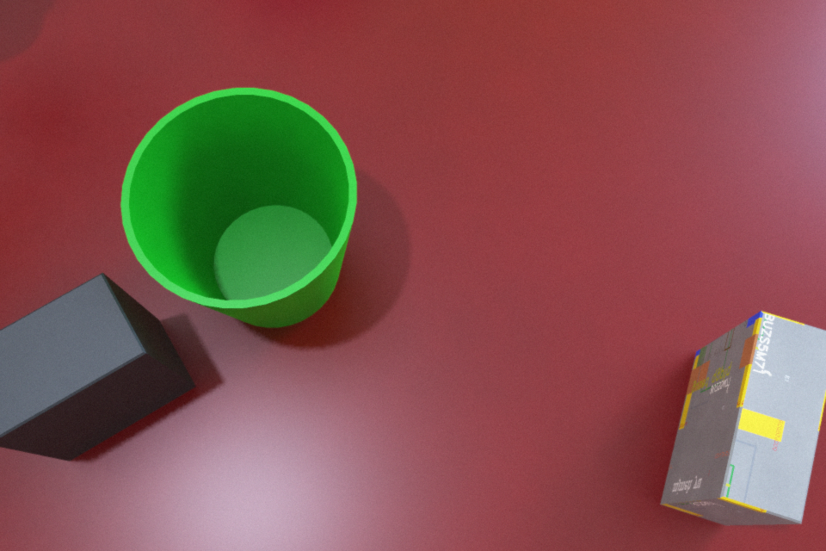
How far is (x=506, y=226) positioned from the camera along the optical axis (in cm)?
43.1

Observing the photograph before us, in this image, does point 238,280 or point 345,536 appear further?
point 238,280

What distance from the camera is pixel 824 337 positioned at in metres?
0.334

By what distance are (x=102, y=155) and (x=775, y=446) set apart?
1.088 ft

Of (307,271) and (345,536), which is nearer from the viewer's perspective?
(345,536)

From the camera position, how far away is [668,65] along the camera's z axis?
455 mm

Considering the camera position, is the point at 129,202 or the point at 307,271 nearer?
the point at 129,202

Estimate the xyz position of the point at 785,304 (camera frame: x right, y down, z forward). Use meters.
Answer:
(0.176, 0.014, 0.420)

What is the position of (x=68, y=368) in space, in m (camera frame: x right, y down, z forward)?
(-0.127, 0.034, 0.329)

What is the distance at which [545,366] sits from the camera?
0.412m

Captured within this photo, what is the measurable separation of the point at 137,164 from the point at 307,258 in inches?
4.11

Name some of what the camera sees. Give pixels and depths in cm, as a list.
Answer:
- box (83, 371): 32.9 cm

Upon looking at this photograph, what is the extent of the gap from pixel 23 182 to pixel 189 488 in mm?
173

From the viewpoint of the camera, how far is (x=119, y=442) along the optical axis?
1.319 feet

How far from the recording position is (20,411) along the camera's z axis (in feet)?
1.066

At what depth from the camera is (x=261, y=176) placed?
405mm

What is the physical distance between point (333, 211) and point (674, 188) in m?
0.170

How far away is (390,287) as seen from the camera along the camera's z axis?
42.2 cm
